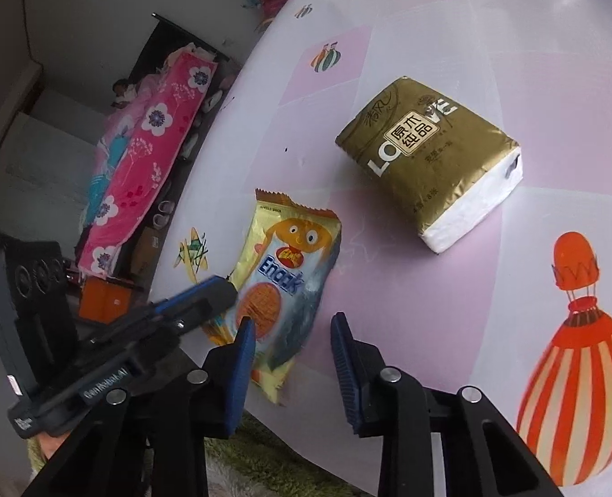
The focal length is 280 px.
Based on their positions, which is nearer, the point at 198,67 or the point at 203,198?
the point at 203,198

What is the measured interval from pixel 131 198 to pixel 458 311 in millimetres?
2044

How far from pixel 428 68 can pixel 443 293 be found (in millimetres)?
145

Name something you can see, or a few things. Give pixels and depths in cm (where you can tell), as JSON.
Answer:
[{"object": "pink floral cover", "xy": [150, 148], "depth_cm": 167.6}, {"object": "gold-wrapped tissue pack", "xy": [425, 157], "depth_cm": 9.5}, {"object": "yellow-orange snack packet", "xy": [290, 270], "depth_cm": 15.6}, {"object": "pink-white table", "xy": [429, 320], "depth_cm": 10.3}, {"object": "green shaggy rug", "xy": [294, 477]}]

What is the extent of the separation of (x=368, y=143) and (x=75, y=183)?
3779mm

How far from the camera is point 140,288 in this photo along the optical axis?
5.963 ft

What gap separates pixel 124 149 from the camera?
5.503 ft

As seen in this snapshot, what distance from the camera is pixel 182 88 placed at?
1.74 meters

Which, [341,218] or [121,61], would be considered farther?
[121,61]

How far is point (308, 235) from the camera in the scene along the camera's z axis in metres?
0.15

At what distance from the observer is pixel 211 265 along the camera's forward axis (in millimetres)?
227

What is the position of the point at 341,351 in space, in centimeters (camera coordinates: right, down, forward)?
(1.3, 3.8, 9.7)

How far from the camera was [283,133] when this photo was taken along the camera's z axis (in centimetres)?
22.4

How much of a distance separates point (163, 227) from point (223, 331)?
6.523 feet

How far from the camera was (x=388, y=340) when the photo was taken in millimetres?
112

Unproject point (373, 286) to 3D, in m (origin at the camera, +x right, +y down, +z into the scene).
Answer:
(0.032, 0.017, 0.126)

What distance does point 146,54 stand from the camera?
72.20 inches

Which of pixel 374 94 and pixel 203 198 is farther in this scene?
pixel 203 198
